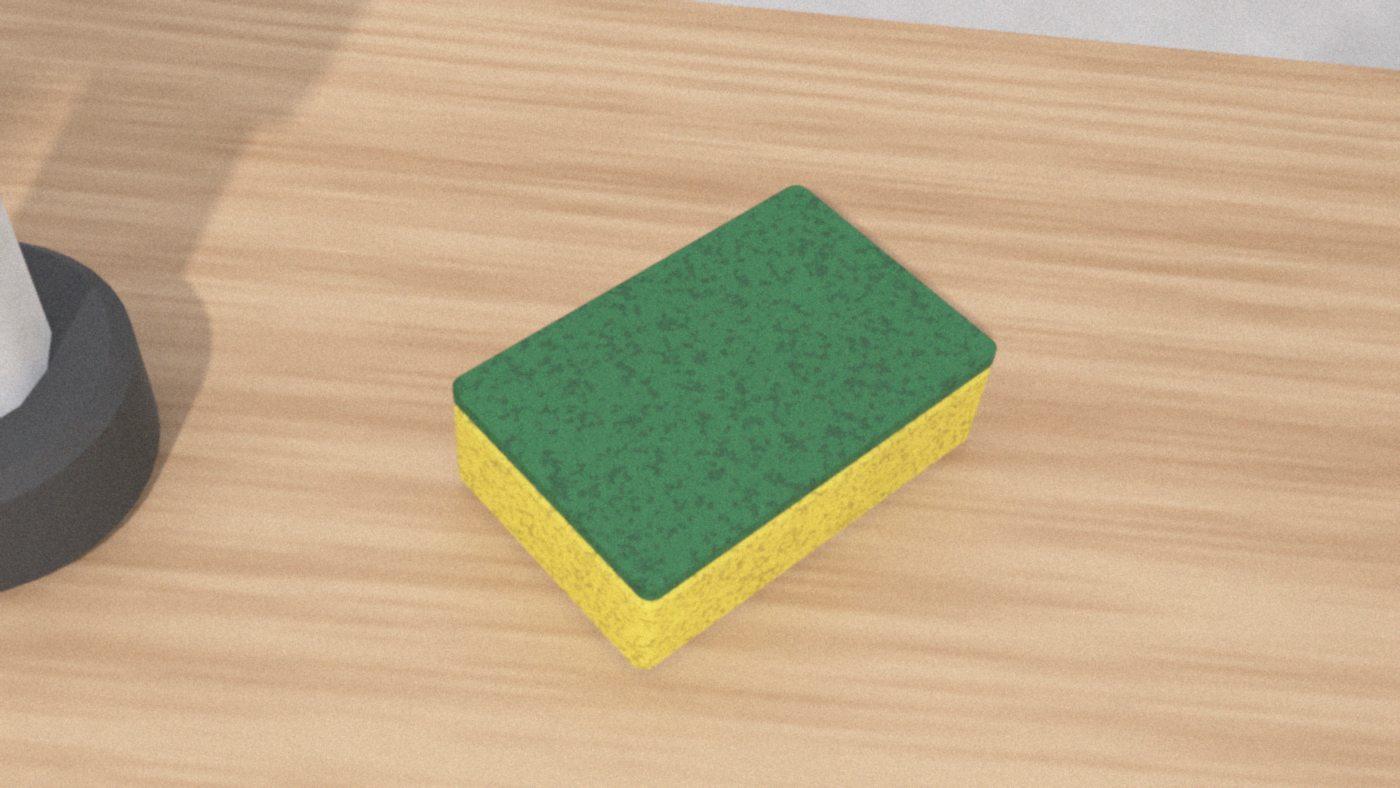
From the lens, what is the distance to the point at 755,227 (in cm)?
36.0

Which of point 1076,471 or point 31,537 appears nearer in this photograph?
point 31,537

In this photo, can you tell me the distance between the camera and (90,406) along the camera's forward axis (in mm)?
313

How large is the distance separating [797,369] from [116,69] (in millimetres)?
217

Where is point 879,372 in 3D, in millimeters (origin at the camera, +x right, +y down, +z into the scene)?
(38, -5, 335)

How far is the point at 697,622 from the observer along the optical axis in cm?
32.3

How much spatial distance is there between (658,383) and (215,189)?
0.472ft

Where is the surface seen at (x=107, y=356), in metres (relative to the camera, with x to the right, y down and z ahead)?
(-0.120, -0.008, 0.321)

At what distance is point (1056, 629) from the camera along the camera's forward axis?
1.107ft

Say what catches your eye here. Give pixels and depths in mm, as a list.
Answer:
- sponge (717, 418): 324 mm

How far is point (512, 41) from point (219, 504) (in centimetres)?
16.9

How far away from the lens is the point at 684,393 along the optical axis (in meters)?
0.328

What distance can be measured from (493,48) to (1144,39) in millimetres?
1149

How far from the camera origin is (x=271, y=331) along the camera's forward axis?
0.373m

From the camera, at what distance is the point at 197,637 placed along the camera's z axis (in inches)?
12.65

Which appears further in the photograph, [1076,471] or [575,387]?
[1076,471]

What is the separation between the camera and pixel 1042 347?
1.273ft

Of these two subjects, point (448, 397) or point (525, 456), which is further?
point (448, 397)
